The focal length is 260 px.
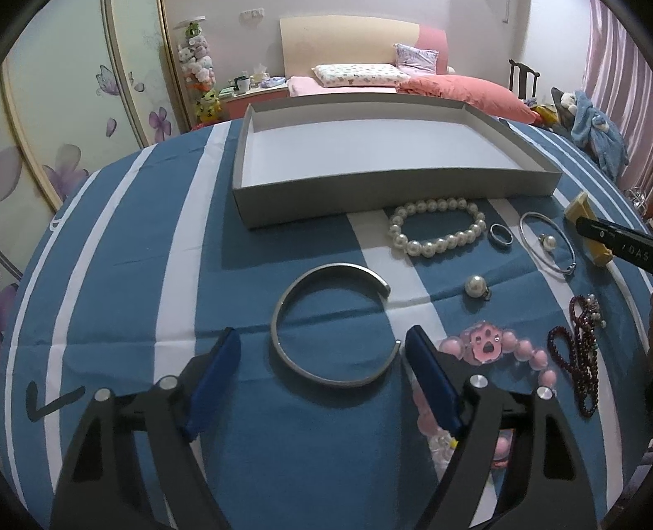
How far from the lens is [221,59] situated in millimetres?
1387

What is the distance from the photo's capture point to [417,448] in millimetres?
87

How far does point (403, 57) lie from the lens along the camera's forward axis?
1.512 meters

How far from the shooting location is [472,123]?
299mm

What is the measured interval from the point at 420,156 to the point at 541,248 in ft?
0.482

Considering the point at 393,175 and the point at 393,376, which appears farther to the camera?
the point at 393,175

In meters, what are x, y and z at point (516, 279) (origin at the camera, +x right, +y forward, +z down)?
(0.130, 0.139, 0.010)

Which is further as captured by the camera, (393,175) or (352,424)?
(393,175)

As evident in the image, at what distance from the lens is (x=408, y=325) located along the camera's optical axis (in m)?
0.125

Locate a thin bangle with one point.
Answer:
(528, 240)

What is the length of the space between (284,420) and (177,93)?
7.166 feet

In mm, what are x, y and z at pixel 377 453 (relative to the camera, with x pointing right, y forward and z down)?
(22, 87, 82)

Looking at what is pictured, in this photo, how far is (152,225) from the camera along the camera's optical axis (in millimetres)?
182

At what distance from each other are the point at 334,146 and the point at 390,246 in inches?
5.59

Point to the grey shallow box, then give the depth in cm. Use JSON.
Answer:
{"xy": [366, 188], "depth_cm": 16.0}

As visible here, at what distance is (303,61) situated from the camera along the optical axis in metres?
1.527

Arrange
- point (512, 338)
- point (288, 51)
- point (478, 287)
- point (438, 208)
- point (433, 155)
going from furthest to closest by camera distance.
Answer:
point (288, 51)
point (433, 155)
point (438, 208)
point (478, 287)
point (512, 338)

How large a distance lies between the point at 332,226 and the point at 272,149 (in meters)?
0.134

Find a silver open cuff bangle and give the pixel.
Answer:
(279, 327)

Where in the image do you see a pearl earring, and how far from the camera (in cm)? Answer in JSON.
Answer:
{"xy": [475, 285], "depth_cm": 12.8}

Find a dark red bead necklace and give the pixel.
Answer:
[586,369]

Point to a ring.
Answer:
[493,232]

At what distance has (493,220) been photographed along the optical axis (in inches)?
6.87
